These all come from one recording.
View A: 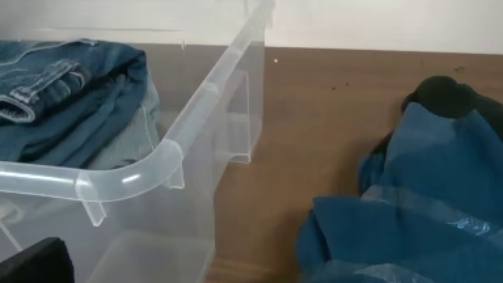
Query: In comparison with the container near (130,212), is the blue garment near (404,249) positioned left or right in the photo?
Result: right
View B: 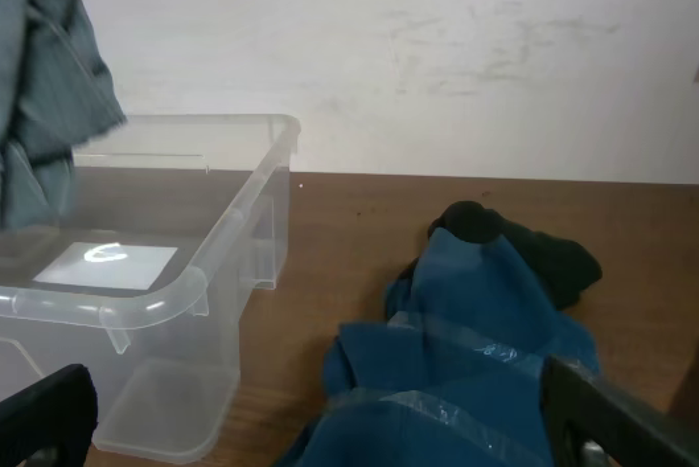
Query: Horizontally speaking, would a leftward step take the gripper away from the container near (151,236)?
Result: nope
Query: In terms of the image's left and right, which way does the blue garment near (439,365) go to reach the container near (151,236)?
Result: left
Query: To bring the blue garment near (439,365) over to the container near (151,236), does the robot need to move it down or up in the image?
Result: up
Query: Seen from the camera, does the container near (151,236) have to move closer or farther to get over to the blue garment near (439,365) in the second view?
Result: closer
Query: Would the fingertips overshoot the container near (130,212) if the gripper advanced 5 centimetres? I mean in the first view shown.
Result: nope
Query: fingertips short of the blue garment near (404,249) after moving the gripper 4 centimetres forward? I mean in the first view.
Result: yep
